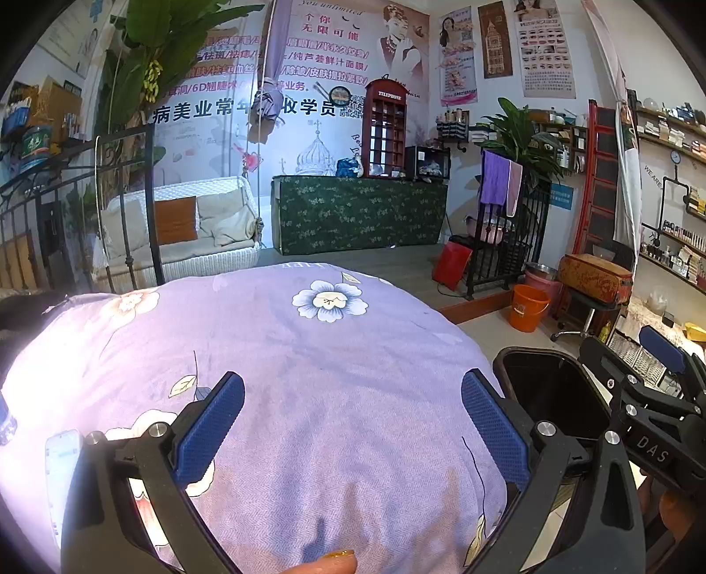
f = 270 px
Between the spot at 275,249 and the spot at 413,388, what's closest to the camera? Tell me briefly.
The nearer one is the spot at 413,388.
Give the depth of the spot at 288,136 relative to the camera. Tell me briefly.
2.27 metres or so.
Tell me the distance from the camera to the spot at 377,231. Tell me briefly.
The spot at 377,231 sits about 2.61 metres away.
Next, the distance between the spot at 275,249 and the spot at 288,136. Tell me briefly.
I'd say 1.15 metres.
Under 4 metres from the camera, the spot at 418,223? Return a boolean.
true
How far off is the spot at 369,234 from whoever took this picture? Tell me briefly.
Roughly 2.58 metres from the viewpoint.
